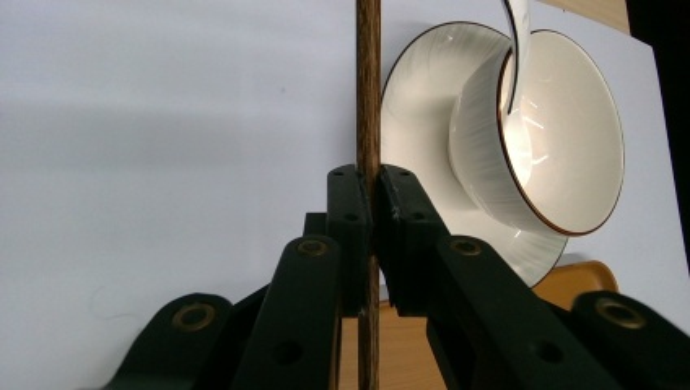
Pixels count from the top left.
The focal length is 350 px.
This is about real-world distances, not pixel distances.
(1) What is the direct line distance between the point at (x=230, y=137) and the point at (x=371, y=116)? A rough figure will do. Tell me briefly.
Solution: 0.11m or so.
(2) Checking: how far is the thin dark stick at (x=370, y=98) from the point at (x=340, y=216)? A rough figure will do. Tell me briefly.
Solution: Around 0.04m, point to point.
(3) Is it the point at (x=51, y=238) or the point at (x=230, y=137) that's farther from the camera? Answer in a sentence.
Solution: The point at (x=230, y=137) sits farther back.
(4) I need to know: is the point at (x=500, y=17) nearer the camera than the point at (x=371, y=116) is?
Solution: no
(5) How far away from the viewer does the thin dark stick at (x=370, y=98) sit? A rough figure will do. Tell me briefly.
Solution: About 0.10m from the camera.
(6) Is the point at (x=624, y=238) at a shallower depth than the point at (x=240, y=348)?
Solution: no
